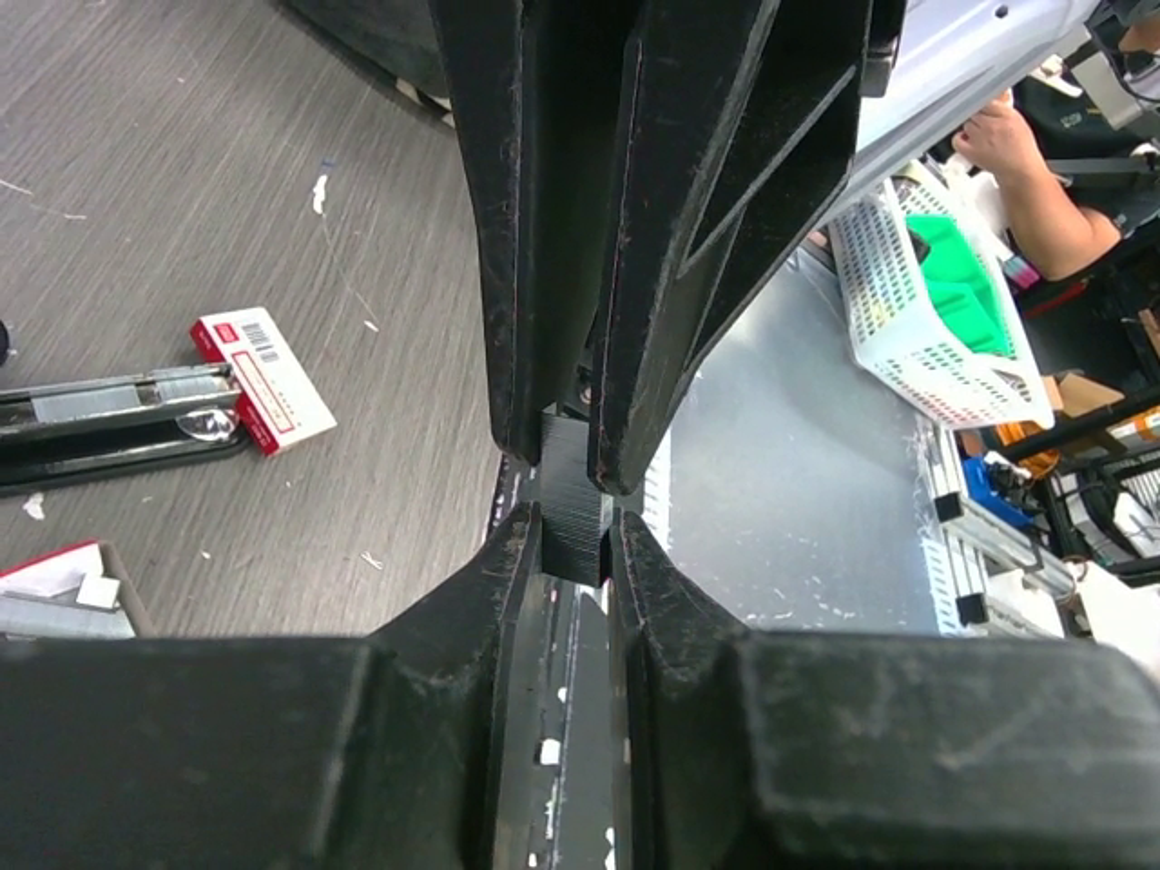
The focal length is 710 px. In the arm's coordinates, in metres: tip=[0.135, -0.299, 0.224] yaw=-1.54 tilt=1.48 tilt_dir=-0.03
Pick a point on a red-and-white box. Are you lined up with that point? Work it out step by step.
Red-and-white box: at (283, 412)
Where the gripper would land if lowered vertically: (284, 705)
Offset right in the image ≈ -0.035 m
Offset up in the image ≈ 0.120 m
Image right, in the arm's axes = (cos(yaw), sin(yaw)) = (cos(-1.54), sin(-1.54)) = (0.031, -1.000)
Image up, in the arm's axes = (-sin(yaw), cos(yaw)) = (1.000, 0.031)
Move = offset right × image right + offset up × image up = -0.035 × (0.031, -1.000) + 0.120 × (1.000, 0.031) = (0.119, 0.039) m
New position = tip + move = (0.135, -0.299) + (0.119, 0.039) = (0.254, -0.260) m
Distance to move = √(0.119² + 0.039²) = 0.125 m
Lined up (within 0.02 m)? 0.125 ≥ 0.02, so no
